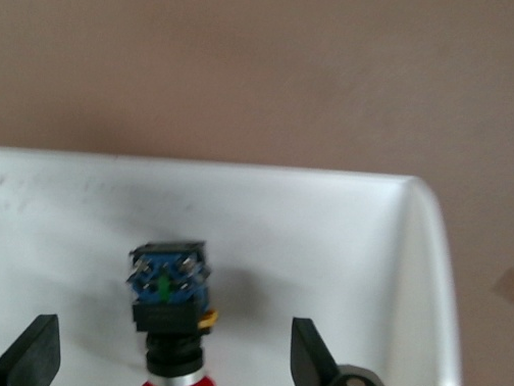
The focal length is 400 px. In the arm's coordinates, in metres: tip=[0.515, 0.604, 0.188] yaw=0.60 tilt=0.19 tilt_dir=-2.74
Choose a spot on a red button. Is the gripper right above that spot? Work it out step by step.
Red button: at (172, 344)
Going straight down, the gripper lands at: (192, 299)
Error right in the picture ≈ -0.008 m
Error up in the picture ≈ -0.021 m
Picture right, in the arm's axes = (cos(yaw), sin(yaw)) = (cos(0.60), sin(0.60)) = (0.825, 0.565)
Picture up, in the arm's axes = (-sin(yaw), cos(yaw)) = (-0.565, 0.825)
Move = error right * picture right + error up * picture up = -0.008 * (0.825, 0.565) + (-0.021) * (-0.565, 0.825) = (0.005, -0.022) m
Goal = tip + move = (0.515, 0.604) + (0.005, -0.022) = (0.520, 0.582) m
Length of the move = sqrt(0.005^2 + (-0.022)^2) = 0.023 m
Lined up (within 0.02 m)? 0.023 >= 0.02, so no
